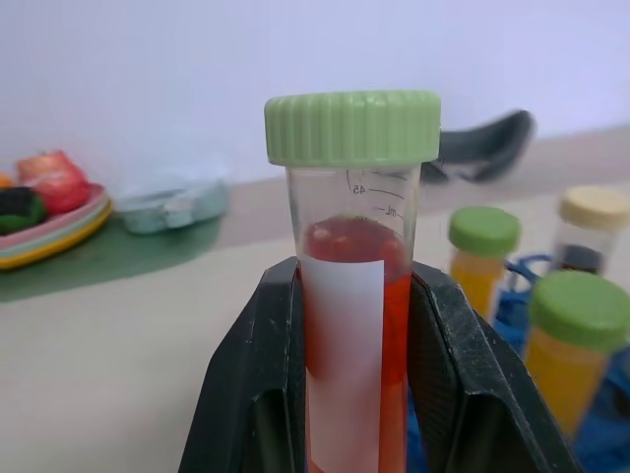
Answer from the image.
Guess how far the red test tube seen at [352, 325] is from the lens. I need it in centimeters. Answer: Around 7.8 centimeters
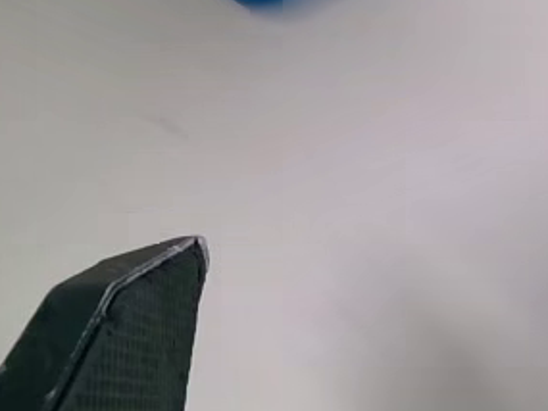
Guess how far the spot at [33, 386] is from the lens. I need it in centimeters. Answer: Around 6.7 centimeters
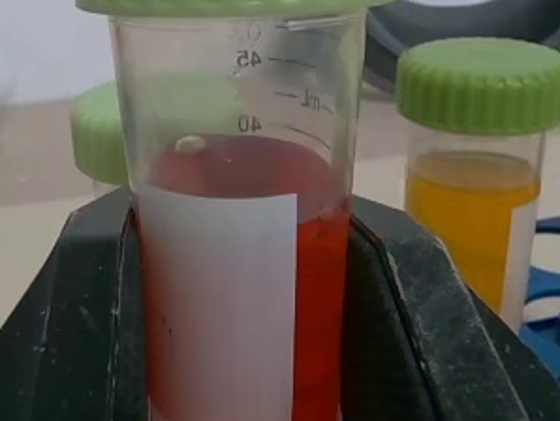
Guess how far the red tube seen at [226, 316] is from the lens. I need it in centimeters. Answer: Around 7.9 centimeters
